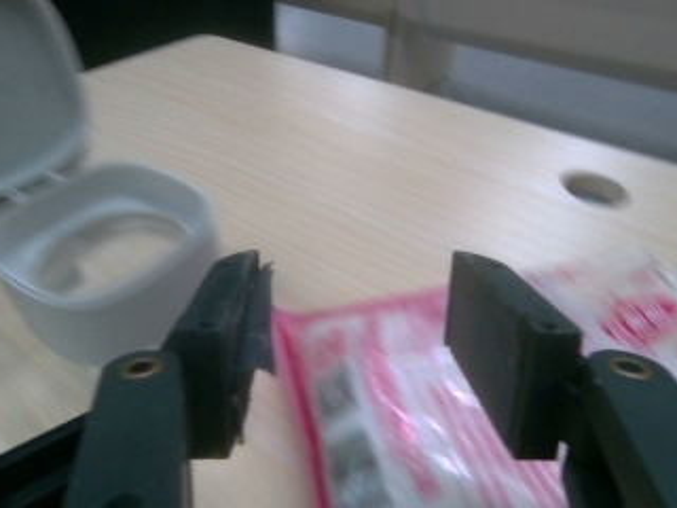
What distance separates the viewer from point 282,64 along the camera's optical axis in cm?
56.3

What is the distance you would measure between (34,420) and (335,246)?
199 mm

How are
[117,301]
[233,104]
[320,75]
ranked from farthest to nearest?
[320,75], [233,104], [117,301]

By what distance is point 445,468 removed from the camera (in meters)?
0.162

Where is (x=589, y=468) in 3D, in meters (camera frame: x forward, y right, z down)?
(0.068, 0.036, 0.031)

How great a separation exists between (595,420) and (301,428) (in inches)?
7.00

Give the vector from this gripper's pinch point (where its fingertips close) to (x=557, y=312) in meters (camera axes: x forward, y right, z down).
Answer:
(-0.035, 0.034, 0.003)

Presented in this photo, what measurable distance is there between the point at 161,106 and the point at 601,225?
1.377 ft

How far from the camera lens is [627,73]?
140.3 centimetres

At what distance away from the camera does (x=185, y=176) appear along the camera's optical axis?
1.239 feet

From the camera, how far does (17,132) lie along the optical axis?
0.582 ft

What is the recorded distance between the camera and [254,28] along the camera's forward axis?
1.338m

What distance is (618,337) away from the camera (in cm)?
19.6

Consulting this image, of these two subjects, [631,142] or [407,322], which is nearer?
[407,322]

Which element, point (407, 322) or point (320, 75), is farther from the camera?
point (320, 75)

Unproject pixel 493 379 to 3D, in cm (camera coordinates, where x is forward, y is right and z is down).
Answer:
(8.3, 2.8, 2.2)

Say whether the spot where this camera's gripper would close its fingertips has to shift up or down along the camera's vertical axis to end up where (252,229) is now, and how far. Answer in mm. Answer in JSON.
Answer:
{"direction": "up", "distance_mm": 24}

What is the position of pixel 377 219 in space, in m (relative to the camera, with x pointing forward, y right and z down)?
(0.344, 0.028, -0.026)

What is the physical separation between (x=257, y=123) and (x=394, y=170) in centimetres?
15.0

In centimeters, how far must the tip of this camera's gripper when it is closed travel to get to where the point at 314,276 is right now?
18.6

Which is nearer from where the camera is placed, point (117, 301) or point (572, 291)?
point (117, 301)

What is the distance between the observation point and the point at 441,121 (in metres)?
0.464

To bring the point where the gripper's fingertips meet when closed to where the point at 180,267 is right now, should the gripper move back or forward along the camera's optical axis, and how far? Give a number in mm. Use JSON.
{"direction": "forward", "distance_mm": 47}

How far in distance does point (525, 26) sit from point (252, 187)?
145.6 cm

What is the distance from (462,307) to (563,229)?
0.283m

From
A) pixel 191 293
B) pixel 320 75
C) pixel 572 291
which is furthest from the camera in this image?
pixel 320 75

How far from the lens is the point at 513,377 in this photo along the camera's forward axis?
0.251ft
